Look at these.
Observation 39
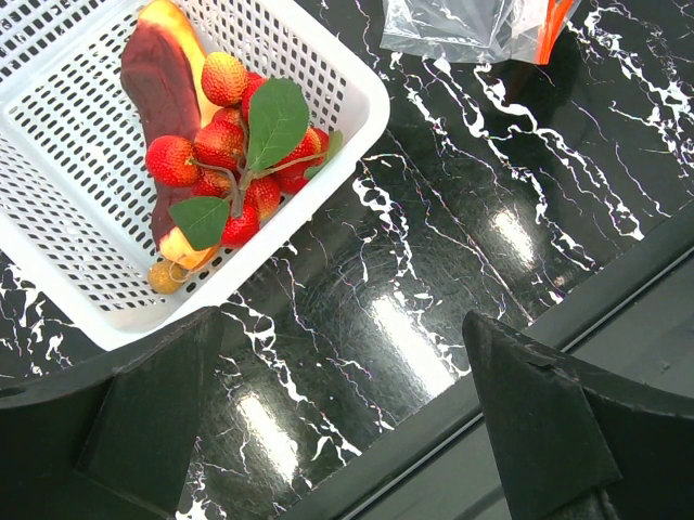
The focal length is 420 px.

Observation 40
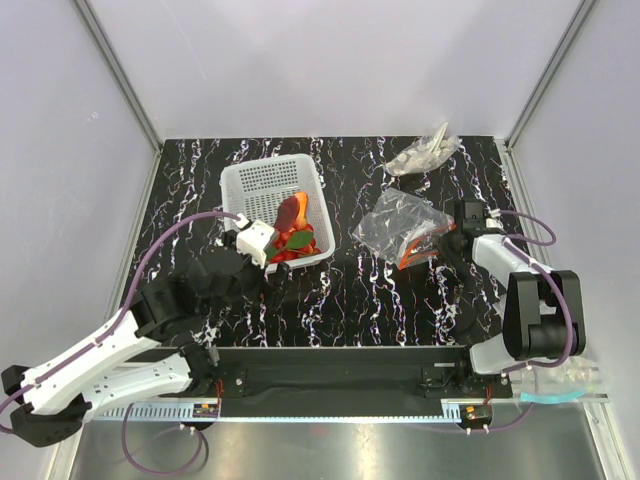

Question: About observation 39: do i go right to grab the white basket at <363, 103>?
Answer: Yep.

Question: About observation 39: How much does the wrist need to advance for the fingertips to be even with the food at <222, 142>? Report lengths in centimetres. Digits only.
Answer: 17.7

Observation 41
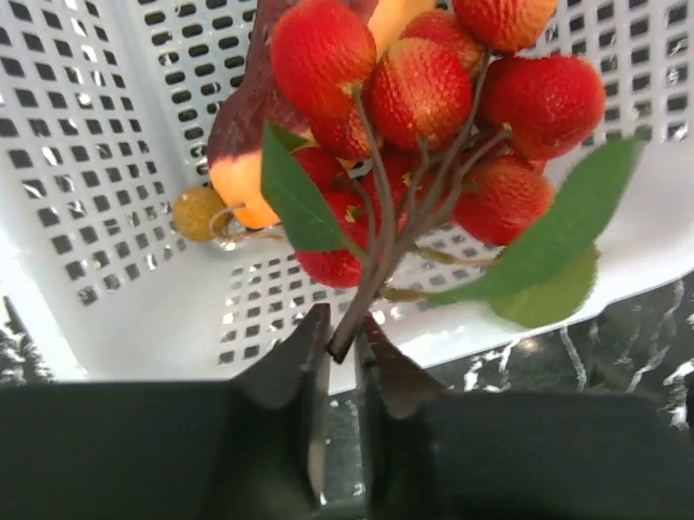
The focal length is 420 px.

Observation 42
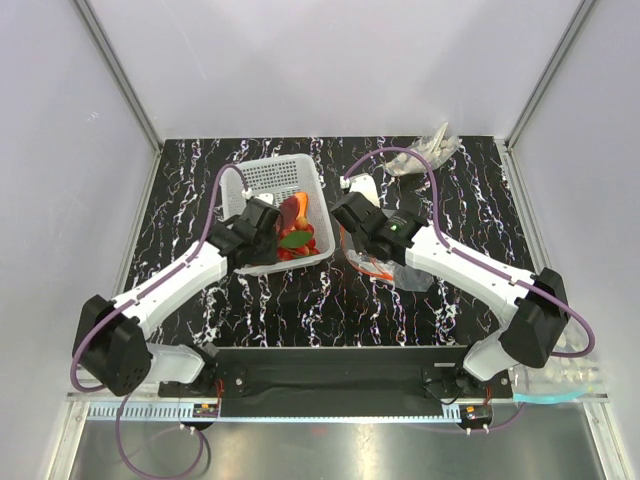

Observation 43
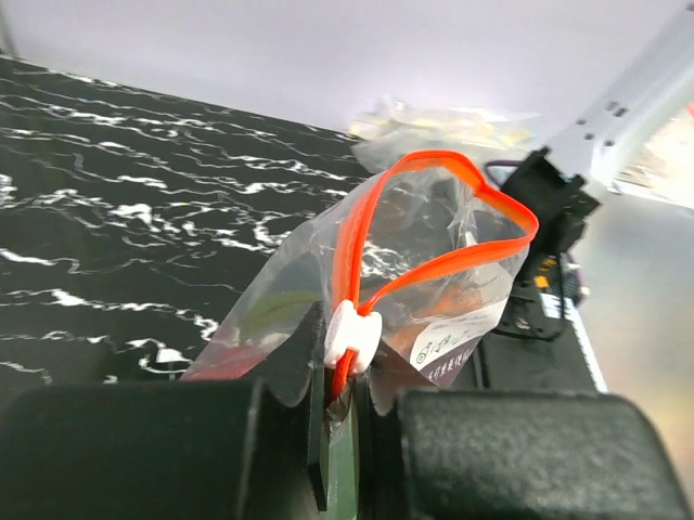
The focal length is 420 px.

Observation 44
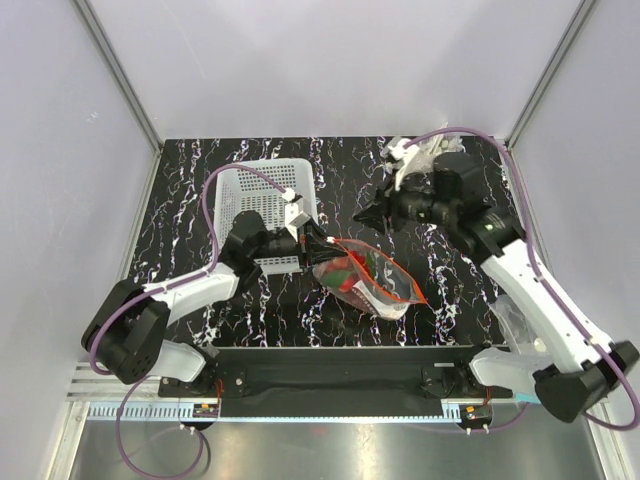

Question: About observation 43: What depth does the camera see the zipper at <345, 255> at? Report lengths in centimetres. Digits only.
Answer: 11.6

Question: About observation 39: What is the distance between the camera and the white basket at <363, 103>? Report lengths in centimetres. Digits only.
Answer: 31.0

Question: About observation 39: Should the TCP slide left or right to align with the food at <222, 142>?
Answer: left

